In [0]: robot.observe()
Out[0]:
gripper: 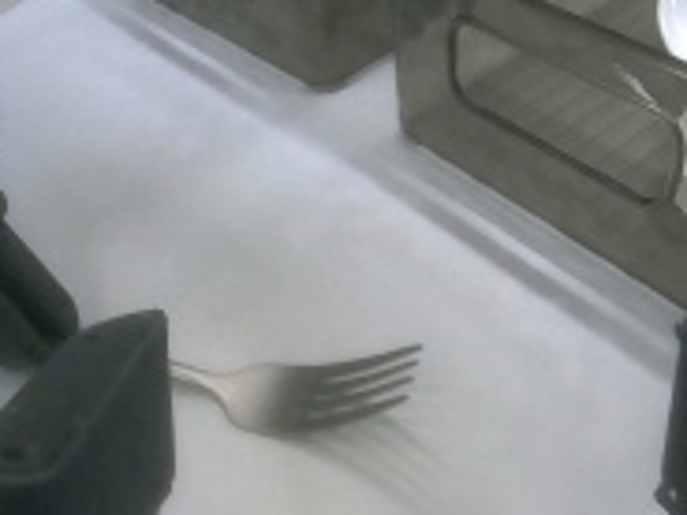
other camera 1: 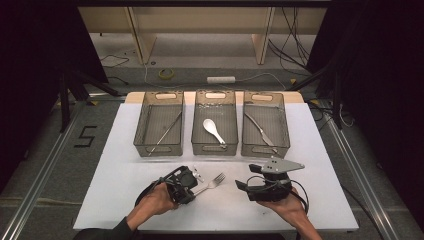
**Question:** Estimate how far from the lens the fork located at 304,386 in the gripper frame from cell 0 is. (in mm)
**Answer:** The fork located at 304,386 in the gripper frame from cell 0 sits about 233 mm away.

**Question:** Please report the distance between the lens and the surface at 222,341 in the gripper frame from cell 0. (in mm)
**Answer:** Approximately 248 mm.

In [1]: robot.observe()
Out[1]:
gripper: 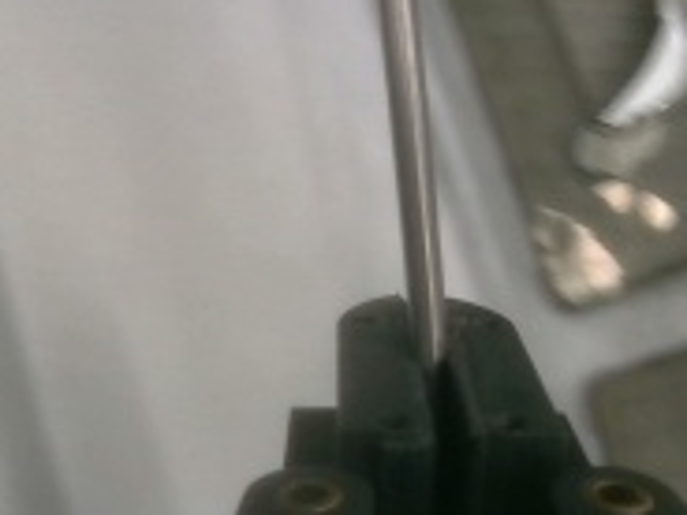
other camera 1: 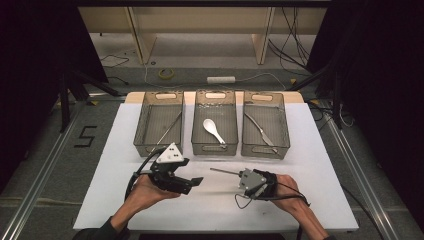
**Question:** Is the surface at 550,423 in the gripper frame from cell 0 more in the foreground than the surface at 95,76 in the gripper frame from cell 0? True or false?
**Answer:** True.

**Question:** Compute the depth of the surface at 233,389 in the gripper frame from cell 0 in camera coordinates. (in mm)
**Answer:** Roughly 234 mm.

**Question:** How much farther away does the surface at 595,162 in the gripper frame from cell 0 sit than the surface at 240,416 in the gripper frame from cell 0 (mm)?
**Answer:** Roughly 57 mm.

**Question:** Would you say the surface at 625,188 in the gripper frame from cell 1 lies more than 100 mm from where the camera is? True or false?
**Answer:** True.

